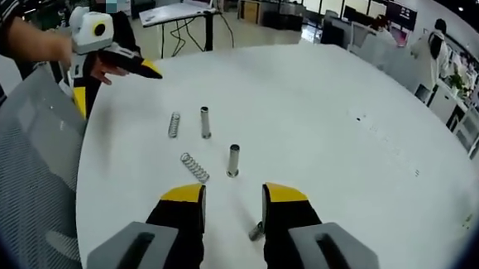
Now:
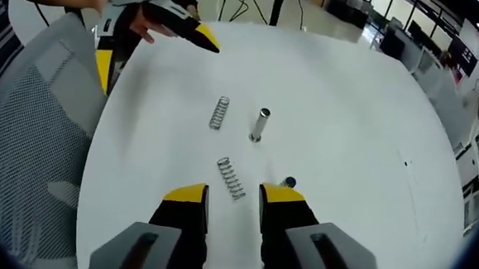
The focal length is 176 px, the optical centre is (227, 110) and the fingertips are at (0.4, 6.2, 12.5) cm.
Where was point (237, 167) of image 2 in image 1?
[198, 160]
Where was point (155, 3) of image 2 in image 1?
[108, 50]
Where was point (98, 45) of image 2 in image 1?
[73, 84]
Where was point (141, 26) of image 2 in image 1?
[99, 72]
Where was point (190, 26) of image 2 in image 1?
[137, 63]
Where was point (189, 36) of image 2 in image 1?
[138, 70]
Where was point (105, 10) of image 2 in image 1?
[72, 59]
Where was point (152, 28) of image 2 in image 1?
[108, 72]
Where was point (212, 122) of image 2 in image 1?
[169, 133]
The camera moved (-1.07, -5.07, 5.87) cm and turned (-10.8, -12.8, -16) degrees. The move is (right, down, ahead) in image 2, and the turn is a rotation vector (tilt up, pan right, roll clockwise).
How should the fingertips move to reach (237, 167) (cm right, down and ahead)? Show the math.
Match in image 1: (198, 160)
Lens distortion: small
Corrected for the turn = (198, 160) rotated by (10.8, 12.8, 16) degrees = (230, 121)
Parallax in y = 121 − 167 = -46 px
Pixels from centre = 121 − 110 = 11 px
Depth = (focal length × move down − pixels from centre × move ahead) ÷ parallax = (176 × (-5.07) − 11 × 5.87) ÷ (-46) = (-892.32 − 64.57) ÷ (-46) = -956.89 ÷ (-46) = 20.8 cm
Right of the camera ≈ 1.3 cm
Down from the camera ≈ 7.1 cm
Offset = (right, down, depth) − fingertips = (1.3, 7.1, 20.8) − (0.4, 6.2, 12.5) = (0.9, 0.9, 8.3) cm
Between the fingers? no
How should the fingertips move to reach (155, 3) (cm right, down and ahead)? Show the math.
Match in image 1: (108, 50)
Lens distortion: too large to triangulate
Depth ≈ 20.0 cm
Right of the camera ≈ -10.1 cm
Down from the camera ≈ -15.1 cm
Offset = (right, down, depth) − fingertips = (-10.1, -15.1, 20.0) − (0.4, 6.2, 12.5) = (-10.5, -21.3, 7.5) cm
Between the fingers? no
